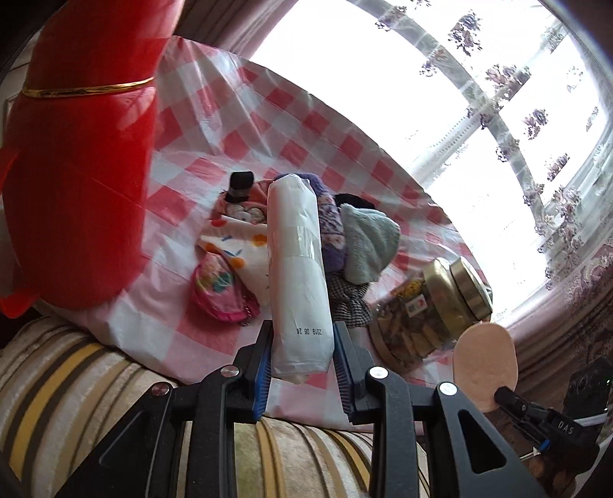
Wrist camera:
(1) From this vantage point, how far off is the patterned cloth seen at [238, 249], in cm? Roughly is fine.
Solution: around 23 centimeters
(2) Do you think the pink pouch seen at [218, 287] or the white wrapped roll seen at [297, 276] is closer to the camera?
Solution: the white wrapped roll
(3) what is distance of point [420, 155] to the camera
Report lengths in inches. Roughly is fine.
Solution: around 25 inches
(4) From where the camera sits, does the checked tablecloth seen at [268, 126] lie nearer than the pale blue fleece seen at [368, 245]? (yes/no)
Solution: no
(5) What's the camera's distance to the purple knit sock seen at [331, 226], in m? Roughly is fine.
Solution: around 0.27 meters
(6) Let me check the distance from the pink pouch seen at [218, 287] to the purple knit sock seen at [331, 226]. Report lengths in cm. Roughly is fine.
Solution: around 14 centimeters
